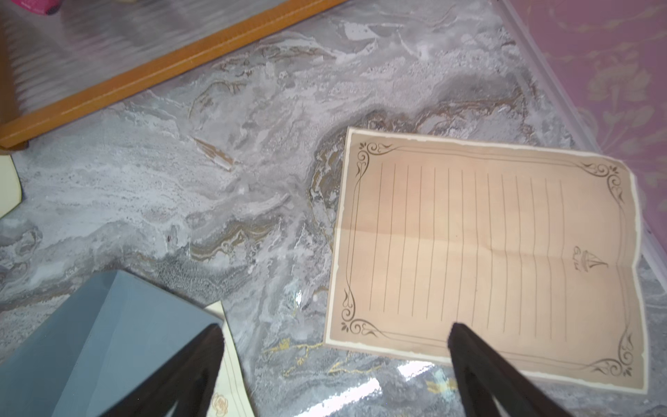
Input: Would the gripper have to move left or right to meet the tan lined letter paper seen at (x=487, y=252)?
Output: right
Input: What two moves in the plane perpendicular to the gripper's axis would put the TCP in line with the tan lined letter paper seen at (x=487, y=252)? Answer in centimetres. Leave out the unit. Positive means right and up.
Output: (13.4, -3.9)
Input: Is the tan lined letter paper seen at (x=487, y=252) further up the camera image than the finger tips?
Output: yes
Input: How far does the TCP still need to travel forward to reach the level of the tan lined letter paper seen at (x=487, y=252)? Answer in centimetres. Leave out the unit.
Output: 10.5
